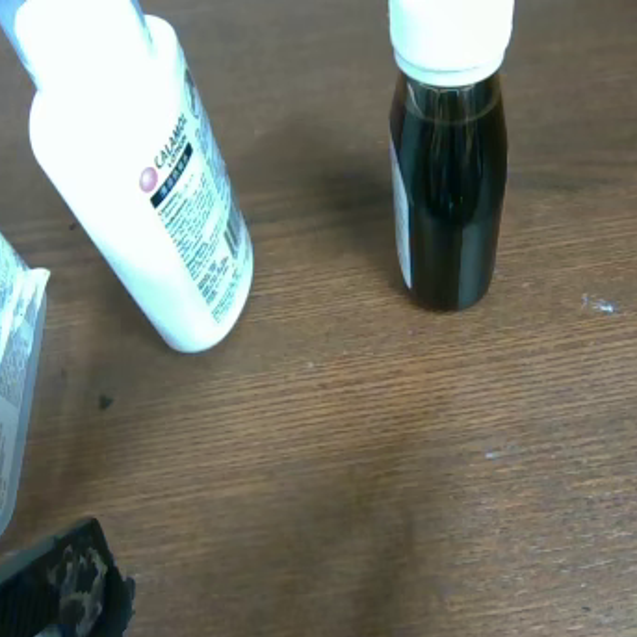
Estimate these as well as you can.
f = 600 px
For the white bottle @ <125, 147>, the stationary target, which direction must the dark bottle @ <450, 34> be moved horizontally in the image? left
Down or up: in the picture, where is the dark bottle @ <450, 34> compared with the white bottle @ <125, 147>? up
